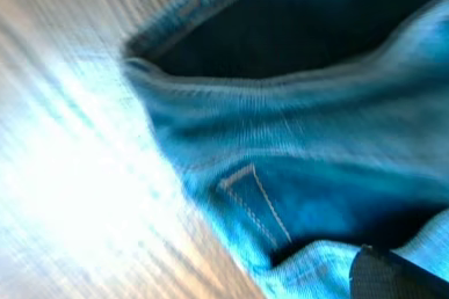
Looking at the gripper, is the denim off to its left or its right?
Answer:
right
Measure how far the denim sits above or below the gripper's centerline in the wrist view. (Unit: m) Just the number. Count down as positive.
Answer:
-0.035
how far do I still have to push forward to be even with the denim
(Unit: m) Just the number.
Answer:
0.043
